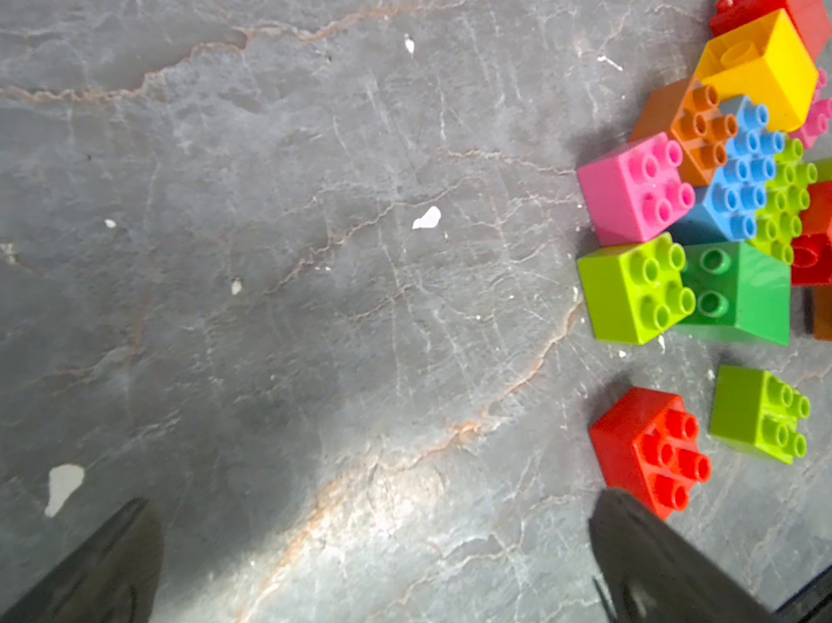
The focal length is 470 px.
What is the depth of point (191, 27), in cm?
12.5
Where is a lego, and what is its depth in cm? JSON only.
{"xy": [644, 437], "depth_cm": 17.1}
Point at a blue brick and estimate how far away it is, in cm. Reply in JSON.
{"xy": [729, 203], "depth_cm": 19.9}
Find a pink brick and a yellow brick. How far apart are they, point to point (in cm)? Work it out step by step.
Pink brick: pixel (635, 191), depth ≈ 17.5 cm
Yellow brick: pixel (757, 63), depth ≈ 20.4 cm
Offset in the image plane ≈ 8.8 cm
Depth offset = 20.4 − 17.5 = 2.9 cm
Straight-line distance = √(offset in the image plane² + depth offset²) = √(8.8² + 2.9²) = 9.3 cm
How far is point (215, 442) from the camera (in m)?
0.12
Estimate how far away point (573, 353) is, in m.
0.18
